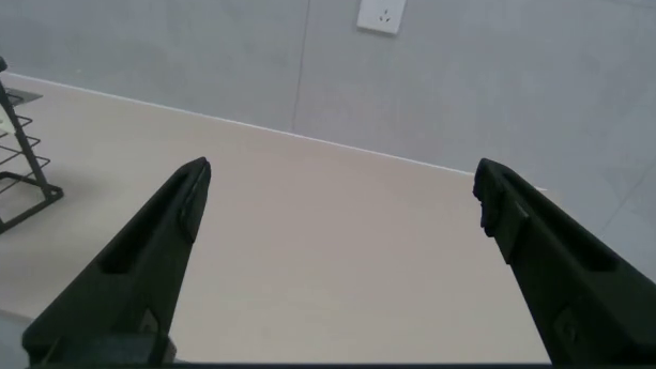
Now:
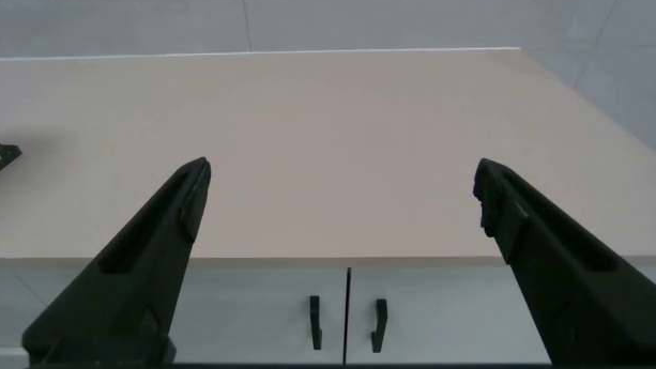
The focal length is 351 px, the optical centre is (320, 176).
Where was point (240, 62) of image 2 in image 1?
[281, 145]
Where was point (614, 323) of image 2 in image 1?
on the gripper
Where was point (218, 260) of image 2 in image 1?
out of view
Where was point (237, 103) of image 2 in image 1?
[269, 190]
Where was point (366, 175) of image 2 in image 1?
[372, 306]
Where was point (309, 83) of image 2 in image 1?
[340, 185]
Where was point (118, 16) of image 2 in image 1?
[185, 72]
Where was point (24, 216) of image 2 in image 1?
[49, 267]
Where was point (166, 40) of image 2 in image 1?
[221, 101]
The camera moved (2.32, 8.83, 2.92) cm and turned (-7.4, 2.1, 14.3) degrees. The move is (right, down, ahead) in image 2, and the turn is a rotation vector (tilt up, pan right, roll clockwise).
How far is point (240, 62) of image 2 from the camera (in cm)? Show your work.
Same point in image 1: (281, 145)
Lens distortion: small
Without the rotation = (281, 145) rotated by (7.4, -2.1, -14.3) degrees = (255, 111)
Disparity in y = 111 - 62 = 49 px
Pixels from centre = 111 - 176 = -65 px
Depth = (focal length * move down - pixels from centre * move ahead) / disparity = (351 * 8.83 - (-65) * 2.92) / 49 = (3099.33 - (-189.8)) / 49 = 3289.13 / 49 = 67.1 cm
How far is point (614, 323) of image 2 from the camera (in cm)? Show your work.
Same point in image 1: it moves with the camera, so can't triangulate
Depth ~ 6.3 cm
